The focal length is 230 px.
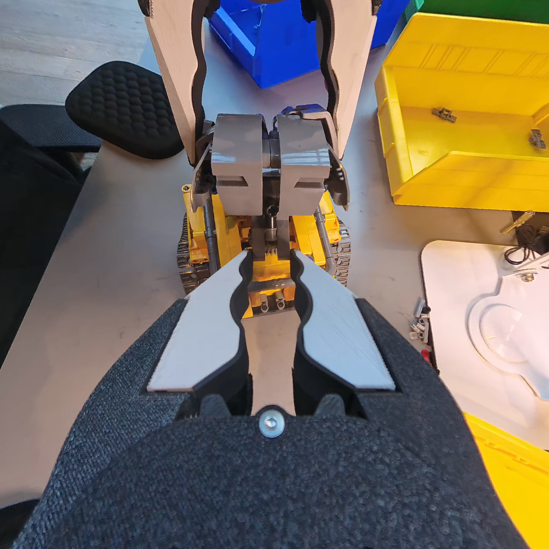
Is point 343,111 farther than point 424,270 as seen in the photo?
No

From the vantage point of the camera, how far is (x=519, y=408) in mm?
244

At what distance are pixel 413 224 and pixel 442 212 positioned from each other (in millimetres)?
49

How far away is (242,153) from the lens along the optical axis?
0.347 feet

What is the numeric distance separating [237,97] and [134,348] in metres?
0.41

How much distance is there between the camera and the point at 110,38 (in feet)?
4.48

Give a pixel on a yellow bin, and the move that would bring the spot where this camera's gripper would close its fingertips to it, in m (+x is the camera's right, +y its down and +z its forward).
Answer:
(460, 178), offset (0.204, -0.091, 0.100)

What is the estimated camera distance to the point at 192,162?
147 mm

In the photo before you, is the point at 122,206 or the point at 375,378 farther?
the point at 122,206

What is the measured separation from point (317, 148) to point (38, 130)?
55.0 centimetres

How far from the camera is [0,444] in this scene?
0.21 m

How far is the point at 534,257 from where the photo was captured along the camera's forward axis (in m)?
0.29

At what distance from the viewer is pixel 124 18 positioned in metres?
1.42

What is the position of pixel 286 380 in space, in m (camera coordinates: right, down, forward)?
(0.012, 0.111, 0.242)

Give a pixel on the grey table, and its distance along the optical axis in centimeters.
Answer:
(104, 267), 26.7 centimeters

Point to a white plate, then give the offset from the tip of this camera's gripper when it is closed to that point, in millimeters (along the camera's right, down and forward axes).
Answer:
[460, 282], offset (229, 24, 131)

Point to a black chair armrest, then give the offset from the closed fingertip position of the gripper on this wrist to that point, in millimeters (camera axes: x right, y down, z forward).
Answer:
(124, 109), offset (-203, -209, 159)

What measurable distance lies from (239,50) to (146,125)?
0.18 meters

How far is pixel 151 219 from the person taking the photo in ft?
0.95

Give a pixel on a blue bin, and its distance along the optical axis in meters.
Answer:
(279, 50), 0.321 meters

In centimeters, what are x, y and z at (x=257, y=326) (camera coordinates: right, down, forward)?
(-1.9, 5.8, 25.7)

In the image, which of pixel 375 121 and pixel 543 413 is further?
pixel 375 121
